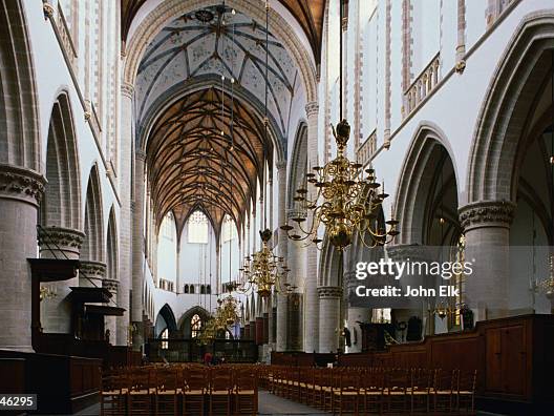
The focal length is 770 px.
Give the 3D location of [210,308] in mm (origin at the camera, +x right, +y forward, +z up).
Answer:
(-5992, 69257, -9012)

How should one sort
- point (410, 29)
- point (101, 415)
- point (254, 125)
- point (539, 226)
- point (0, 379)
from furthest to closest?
point (254, 125), point (539, 226), point (410, 29), point (101, 415), point (0, 379)

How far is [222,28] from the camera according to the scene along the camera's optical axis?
1407 inches

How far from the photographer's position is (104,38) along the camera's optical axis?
22.2 m

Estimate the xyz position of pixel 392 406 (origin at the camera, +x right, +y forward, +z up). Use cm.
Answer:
(189, 1250, -322)

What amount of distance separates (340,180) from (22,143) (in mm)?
5626

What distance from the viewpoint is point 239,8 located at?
1250 inches

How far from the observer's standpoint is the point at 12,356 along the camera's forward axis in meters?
9.79

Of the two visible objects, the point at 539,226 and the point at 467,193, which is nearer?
the point at 467,193

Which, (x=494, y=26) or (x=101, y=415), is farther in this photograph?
(x=494, y=26)

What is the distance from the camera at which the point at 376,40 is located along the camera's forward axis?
23.5m

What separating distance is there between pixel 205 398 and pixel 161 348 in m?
42.8

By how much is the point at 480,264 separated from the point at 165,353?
4075 centimetres

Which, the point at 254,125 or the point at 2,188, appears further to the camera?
the point at 254,125

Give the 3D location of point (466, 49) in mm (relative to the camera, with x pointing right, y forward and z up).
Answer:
(3868, 15670, 3225)

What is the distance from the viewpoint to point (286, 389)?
55.8 ft

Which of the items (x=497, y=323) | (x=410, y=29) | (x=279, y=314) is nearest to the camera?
(x=497, y=323)

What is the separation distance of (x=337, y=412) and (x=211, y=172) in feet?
155

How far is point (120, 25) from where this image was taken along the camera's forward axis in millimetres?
27766

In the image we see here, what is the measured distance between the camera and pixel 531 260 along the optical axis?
2504cm

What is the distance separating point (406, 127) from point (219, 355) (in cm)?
3333

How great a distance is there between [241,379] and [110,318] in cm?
1655

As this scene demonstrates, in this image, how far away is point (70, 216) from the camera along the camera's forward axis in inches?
673
